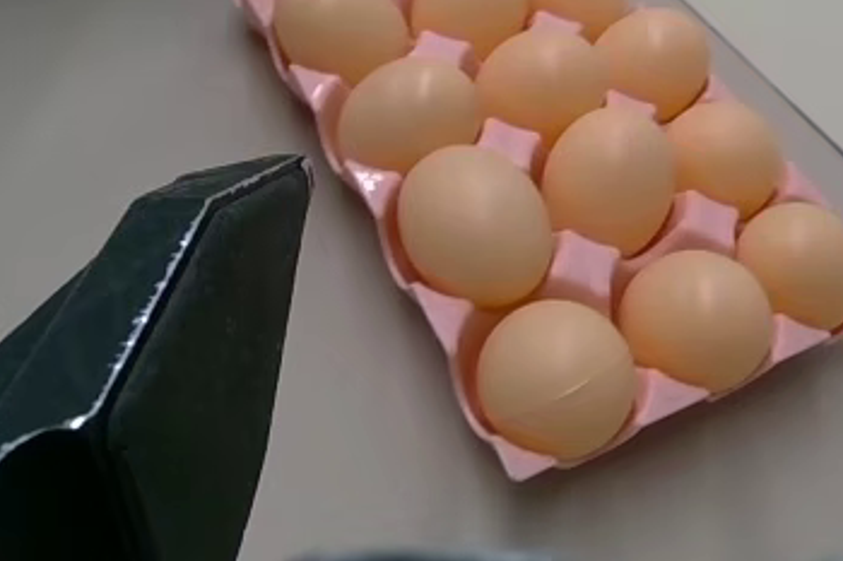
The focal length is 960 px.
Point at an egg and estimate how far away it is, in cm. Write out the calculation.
Pixel: (555, 364)
Opposite edges: (480, 352), (631, 402)
Size in pixels = √((631 − 480)² + (402 − 352)²) = 159 px
Real size ≈ 3.9 cm
Distance = focal length × real size ÷ size in pixels = 960 × 3.9 ÷ 159 = 23.5 cm
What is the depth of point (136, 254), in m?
0.07
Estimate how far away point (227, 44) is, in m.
0.35
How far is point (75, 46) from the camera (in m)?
0.33
